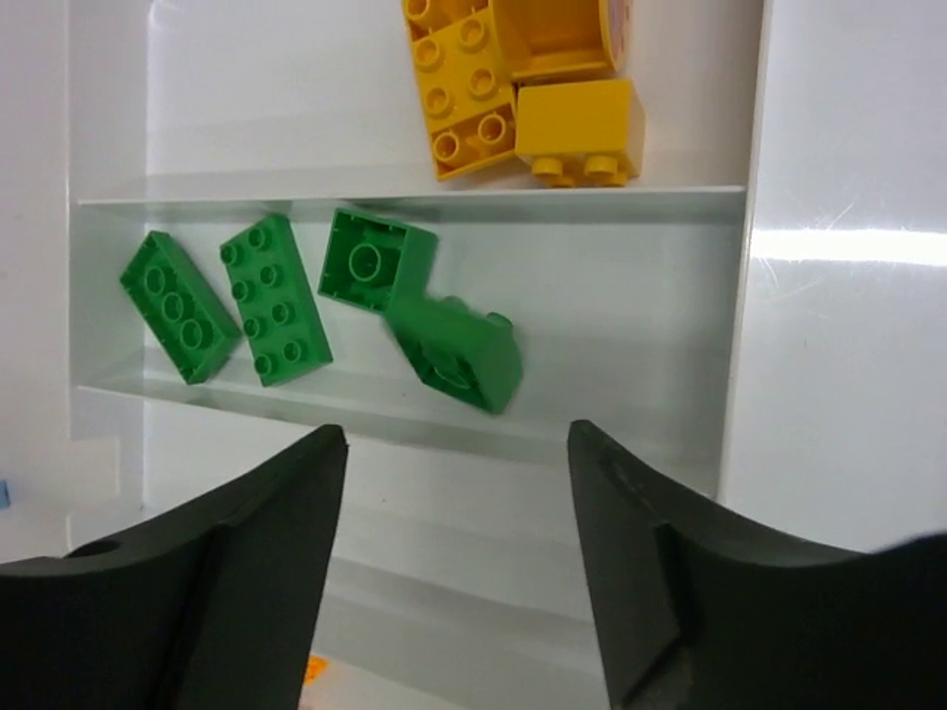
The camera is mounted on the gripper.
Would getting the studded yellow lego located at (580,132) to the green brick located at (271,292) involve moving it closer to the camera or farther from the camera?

farther

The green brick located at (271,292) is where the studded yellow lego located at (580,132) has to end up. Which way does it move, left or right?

left

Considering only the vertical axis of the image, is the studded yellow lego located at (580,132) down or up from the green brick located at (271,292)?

up

